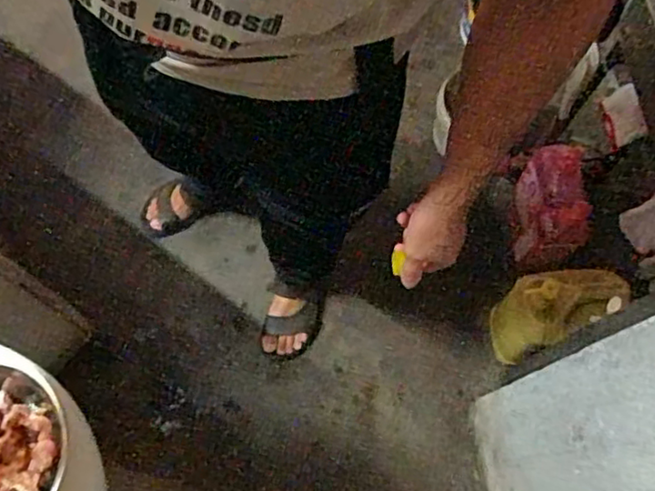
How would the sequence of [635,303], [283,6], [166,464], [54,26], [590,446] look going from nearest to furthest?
[283,6] → [590,446] → [635,303] → [166,464] → [54,26]

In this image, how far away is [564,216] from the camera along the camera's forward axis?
1.254m

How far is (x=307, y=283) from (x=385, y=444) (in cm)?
38.0

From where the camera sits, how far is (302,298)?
1.364 meters

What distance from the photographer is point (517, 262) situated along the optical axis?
1.333m

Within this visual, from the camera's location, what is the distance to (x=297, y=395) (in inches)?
53.16

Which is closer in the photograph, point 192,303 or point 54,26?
point 192,303

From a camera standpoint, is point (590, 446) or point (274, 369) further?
point (274, 369)

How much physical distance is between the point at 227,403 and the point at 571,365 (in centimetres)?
78.8

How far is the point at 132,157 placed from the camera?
1.612m

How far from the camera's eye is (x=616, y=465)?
0.709m

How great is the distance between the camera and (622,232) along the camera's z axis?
3.679 ft

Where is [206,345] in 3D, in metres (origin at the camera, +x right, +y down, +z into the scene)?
(-0.272, 0.225, 1.412)

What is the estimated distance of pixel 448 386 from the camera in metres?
1.349

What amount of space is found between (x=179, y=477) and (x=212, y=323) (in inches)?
13.11

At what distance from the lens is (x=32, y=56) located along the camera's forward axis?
5.720 feet

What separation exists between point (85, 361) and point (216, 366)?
0.295 metres

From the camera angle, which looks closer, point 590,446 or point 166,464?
point 590,446

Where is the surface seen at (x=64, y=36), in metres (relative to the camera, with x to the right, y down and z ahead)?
(-0.737, -0.585, 1.753)

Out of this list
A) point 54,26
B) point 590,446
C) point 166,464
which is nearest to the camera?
point 590,446

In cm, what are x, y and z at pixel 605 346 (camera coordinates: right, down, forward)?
(31.5, 11.5, 71.0)

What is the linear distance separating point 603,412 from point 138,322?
105.6 cm

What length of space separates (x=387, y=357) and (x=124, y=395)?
59.2 cm
